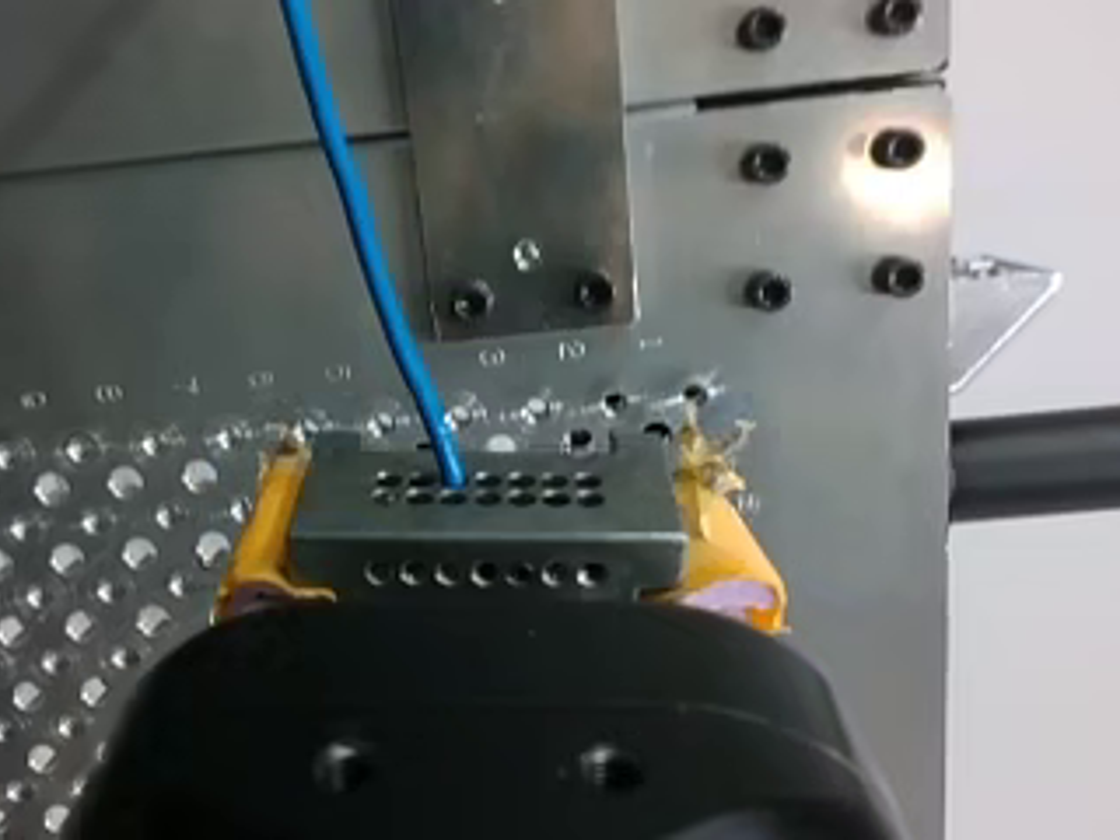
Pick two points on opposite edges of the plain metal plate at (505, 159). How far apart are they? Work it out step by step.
True span ≈ 5.2 cm
Edge pixels: (414, 171), (624, 154)
Apparent span = √((624 − 414)² + (171 − 154)²) = 211 px
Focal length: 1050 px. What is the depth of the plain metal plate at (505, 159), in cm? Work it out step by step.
Distance = focal length × true span / apparent span = 1050 × 5.2 / 211 = 25.9 cm
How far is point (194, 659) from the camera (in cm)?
8.3
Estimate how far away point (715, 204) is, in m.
0.272
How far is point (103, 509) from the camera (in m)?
0.283
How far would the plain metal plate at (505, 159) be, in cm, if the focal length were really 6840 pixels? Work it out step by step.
Distance = focal length × true span / apparent span = 6840 × 5.2 / 211 = 168.6 cm
